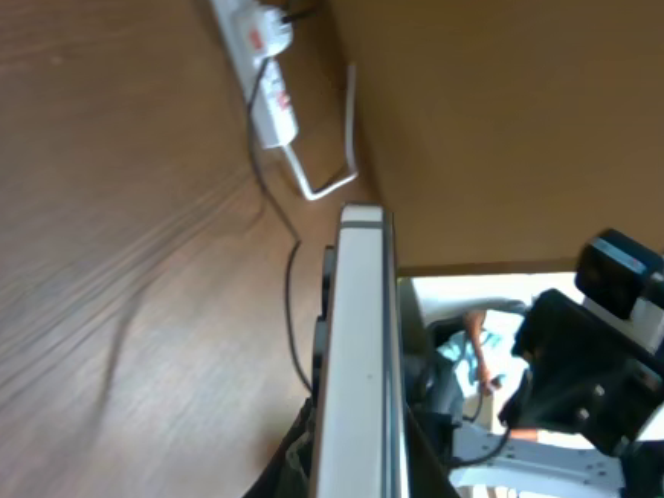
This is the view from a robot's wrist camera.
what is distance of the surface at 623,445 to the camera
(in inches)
11.8 inches
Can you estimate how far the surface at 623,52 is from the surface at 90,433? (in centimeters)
88.3 centimeters
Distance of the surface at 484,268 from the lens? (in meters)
1.019 meters
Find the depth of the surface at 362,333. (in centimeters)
8.0 centimeters
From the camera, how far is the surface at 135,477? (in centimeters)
37.0 centimeters
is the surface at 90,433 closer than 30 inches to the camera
yes
